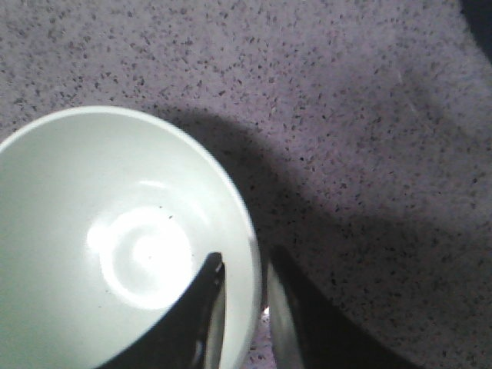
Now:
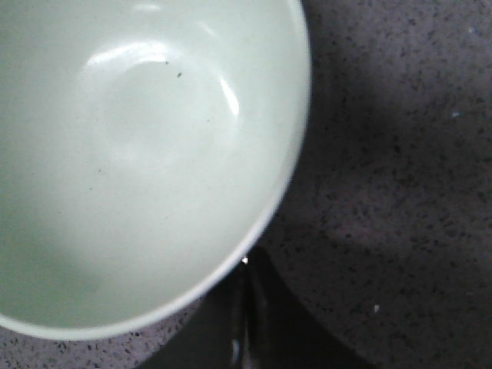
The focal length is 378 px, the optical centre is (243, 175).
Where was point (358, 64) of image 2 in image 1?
[304, 215]
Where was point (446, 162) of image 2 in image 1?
[369, 297]
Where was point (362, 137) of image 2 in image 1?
[307, 273]
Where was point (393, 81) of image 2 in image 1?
[330, 231]
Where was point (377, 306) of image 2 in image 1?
out of view
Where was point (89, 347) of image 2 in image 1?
out of view
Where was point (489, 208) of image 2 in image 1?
[399, 334]
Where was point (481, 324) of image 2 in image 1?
out of view
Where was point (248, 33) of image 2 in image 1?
[218, 213]
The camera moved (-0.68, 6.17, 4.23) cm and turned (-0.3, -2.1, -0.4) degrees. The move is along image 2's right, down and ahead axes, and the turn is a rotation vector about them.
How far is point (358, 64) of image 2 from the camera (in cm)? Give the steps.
Same point in image 1: (304, 215)
Lens distortion: small
Corrected for the turn = (304, 215) rotated by (0.3, 2.1, 0.4) degrees = (318, 214)
Parallax in y = 214 - 64 = 150 px
Pixels from centre = 214 - 175 = 39 px
Depth = (focal length · move down - pixels from centre · move ahead) / parallax = (378 · 6.17 - 39 · 4.23) / 150 = (2332.26 - 164.97) / 150 = 2167.29 / 150 = 14.4 cm
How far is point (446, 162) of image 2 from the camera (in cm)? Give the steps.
Same point in image 1: (369, 297)
Lens distortion: small
Corrected for the turn = (369, 297) rotated by (0.3, 2.1, 0.4) degrees = (383, 297)
Parallax in y = 297 - 162 = 135 px
Pixels from centre = 297 - 175 = 122 px
Depth = (focal length · move down - pixels from centre · move ahead) / parallax = (378 · 6.17 - 122 · 4.23) / 135 = (2332.26 - 516.06) / 135 = 1816.2 / 135 = 13.5 cm
